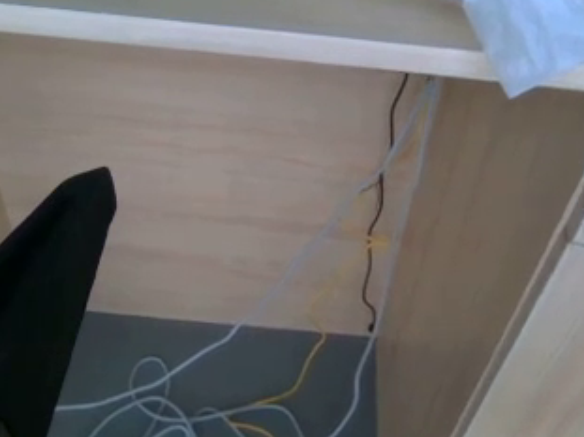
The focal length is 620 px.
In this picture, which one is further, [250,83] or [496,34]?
[250,83]

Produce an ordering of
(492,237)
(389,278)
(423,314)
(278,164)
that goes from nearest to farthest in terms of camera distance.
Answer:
(492,237)
(423,314)
(278,164)
(389,278)

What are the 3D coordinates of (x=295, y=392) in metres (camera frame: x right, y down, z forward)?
(0.010, 0.338, 1.195)

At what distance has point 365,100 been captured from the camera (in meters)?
0.91

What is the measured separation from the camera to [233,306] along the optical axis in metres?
1.27

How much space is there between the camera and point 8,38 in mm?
885

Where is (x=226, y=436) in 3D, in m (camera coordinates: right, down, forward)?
(-0.118, 0.400, 1.139)

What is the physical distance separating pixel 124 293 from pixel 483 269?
32.83 inches

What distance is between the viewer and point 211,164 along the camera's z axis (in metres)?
1.01

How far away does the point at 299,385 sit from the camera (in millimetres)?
1206

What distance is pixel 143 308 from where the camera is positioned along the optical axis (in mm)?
1292

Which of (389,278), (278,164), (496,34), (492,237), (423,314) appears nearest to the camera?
(496,34)

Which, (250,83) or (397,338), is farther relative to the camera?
(397,338)

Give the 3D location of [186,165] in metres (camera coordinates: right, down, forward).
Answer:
(-0.169, -0.085, 1.017)

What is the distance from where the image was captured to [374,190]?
3.325 feet

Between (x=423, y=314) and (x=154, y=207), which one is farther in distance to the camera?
(x=154, y=207)

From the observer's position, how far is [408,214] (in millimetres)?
1020

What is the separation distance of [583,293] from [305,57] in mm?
302

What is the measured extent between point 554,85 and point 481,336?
341 millimetres

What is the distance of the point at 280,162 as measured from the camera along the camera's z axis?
999mm

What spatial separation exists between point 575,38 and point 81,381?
44.25 inches

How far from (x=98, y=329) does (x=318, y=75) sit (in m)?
0.72

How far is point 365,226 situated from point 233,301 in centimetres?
33.7
